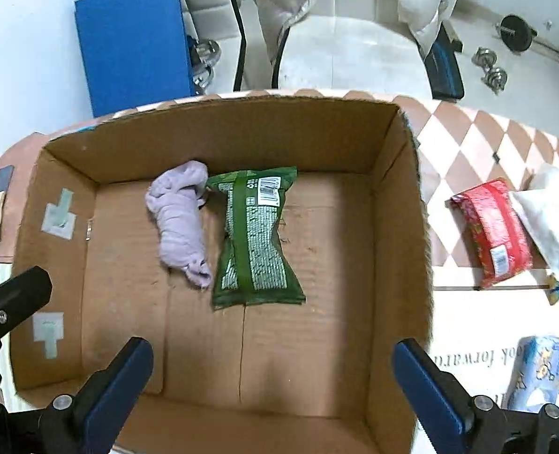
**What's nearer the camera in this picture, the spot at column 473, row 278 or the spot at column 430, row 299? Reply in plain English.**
The spot at column 430, row 299 is nearer.

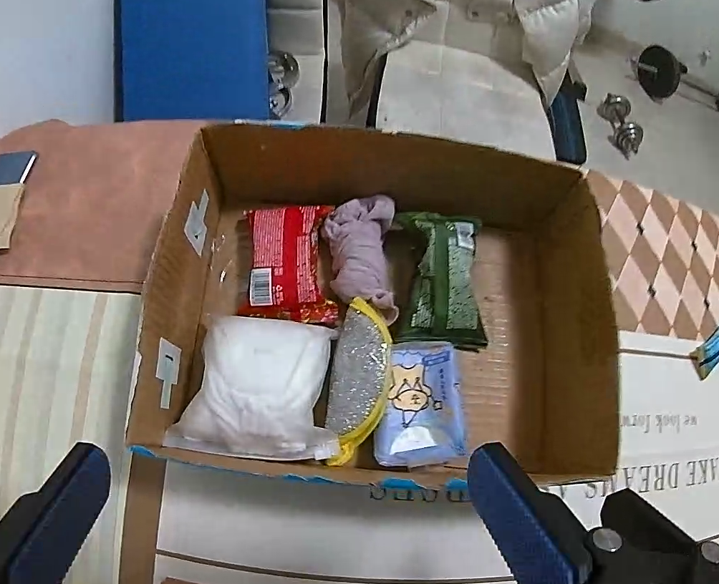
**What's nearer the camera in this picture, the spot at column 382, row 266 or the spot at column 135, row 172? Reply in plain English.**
The spot at column 382, row 266 is nearer.

